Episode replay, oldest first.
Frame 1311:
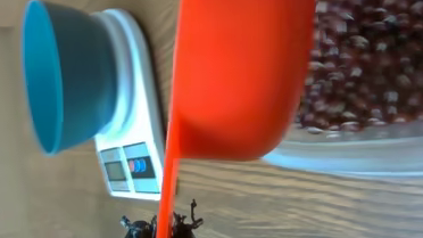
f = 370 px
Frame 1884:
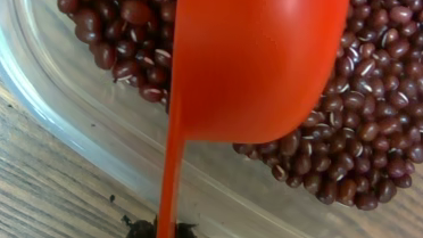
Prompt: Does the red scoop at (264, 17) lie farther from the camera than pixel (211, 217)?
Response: No.

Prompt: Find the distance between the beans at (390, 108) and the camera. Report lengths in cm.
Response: Roughly 13.3cm.

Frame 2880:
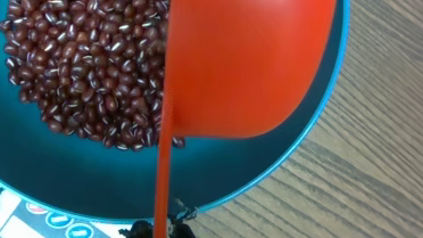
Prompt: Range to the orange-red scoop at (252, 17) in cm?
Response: The orange-red scoop at (252, 17) sits about 9.3cm away.

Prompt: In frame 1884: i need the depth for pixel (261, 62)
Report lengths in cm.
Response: Maybe 9.5cm.

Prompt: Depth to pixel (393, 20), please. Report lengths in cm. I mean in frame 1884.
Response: Looks like 12.9cm.

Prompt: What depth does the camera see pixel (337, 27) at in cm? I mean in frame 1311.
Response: Somewhere near 17.1cm.

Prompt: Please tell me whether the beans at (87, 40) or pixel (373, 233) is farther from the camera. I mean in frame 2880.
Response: It would be pixel (373, 233).

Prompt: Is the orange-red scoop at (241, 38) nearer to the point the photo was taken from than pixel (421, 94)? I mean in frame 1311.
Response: Yes.

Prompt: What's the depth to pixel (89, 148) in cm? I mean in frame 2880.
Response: 17.6cm, roughly.

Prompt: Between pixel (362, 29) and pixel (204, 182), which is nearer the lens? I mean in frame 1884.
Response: Pixel (362, 29), I think.

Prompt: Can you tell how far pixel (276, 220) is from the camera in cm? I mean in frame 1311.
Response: I'd estimate 27.4cm.

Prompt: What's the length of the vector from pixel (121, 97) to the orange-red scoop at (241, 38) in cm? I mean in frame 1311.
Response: Approximately 30.2cm.

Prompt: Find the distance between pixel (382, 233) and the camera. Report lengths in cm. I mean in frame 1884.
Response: Maybe 18.8cm.

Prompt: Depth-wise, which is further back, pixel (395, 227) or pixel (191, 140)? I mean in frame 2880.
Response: Pixel (395, 227), I'd say.

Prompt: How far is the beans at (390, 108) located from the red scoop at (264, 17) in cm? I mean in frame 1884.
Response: About 6.7cm.

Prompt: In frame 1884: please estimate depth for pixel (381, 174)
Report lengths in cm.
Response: Around 13.9cm.

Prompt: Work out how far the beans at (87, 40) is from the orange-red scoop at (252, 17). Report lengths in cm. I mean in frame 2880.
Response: It comes to 10.5cm.

